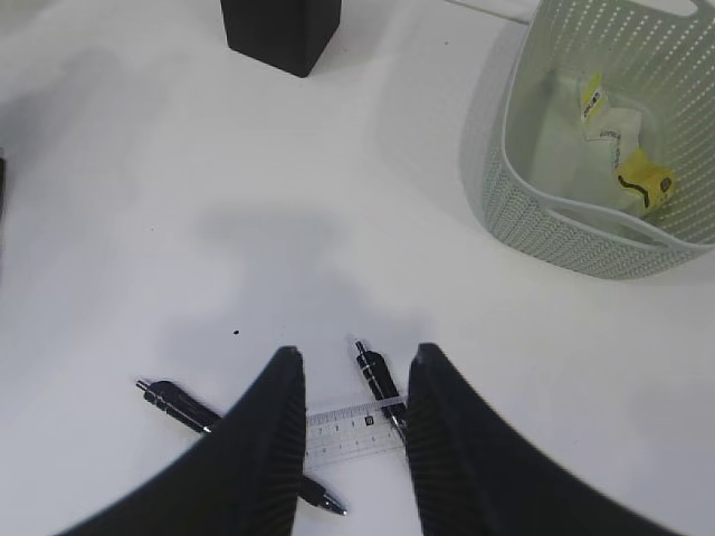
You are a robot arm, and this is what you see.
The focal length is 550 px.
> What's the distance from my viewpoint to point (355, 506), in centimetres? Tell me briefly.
Measured from the camera, point (355, 506) is 32 centimetres away.
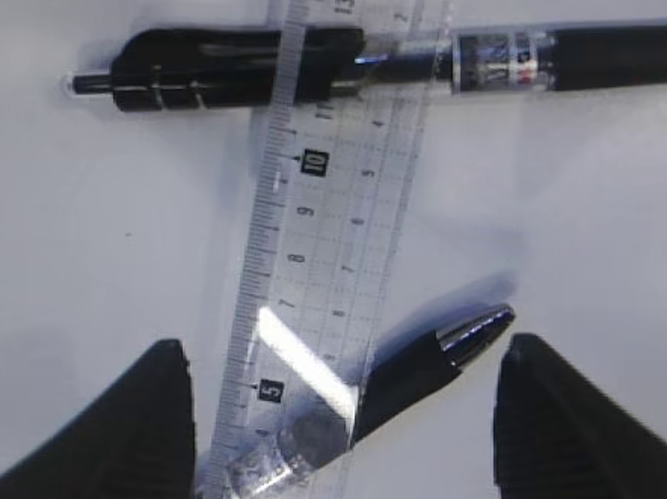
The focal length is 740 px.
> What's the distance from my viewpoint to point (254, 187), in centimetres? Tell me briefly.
Measured from the camera, point (254, 187) is 16 centimetres away.
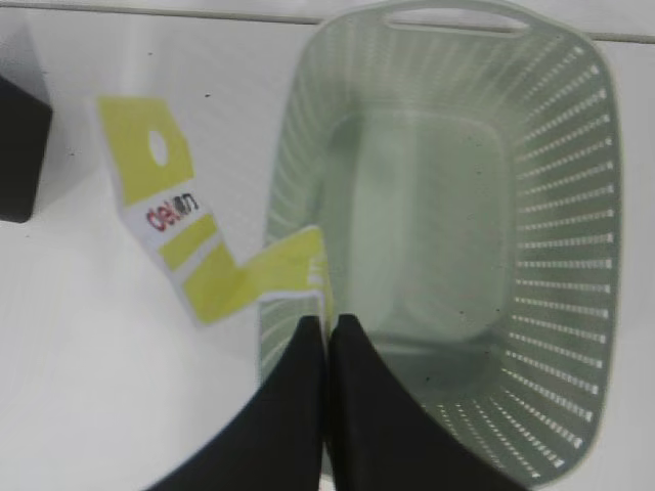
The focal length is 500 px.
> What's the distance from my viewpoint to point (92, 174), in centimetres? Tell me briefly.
Measured from the camera, point (92, 174) is 31 centimetres away.
